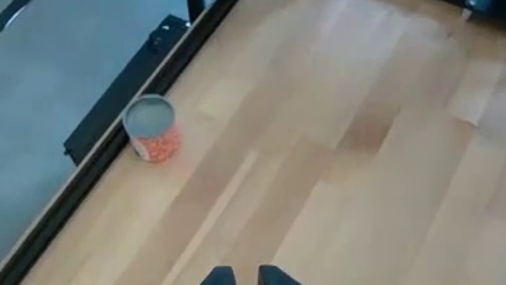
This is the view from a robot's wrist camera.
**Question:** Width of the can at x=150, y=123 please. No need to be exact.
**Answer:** Around 0.06 metres

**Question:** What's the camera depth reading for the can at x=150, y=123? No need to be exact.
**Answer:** Around 0.58 metres

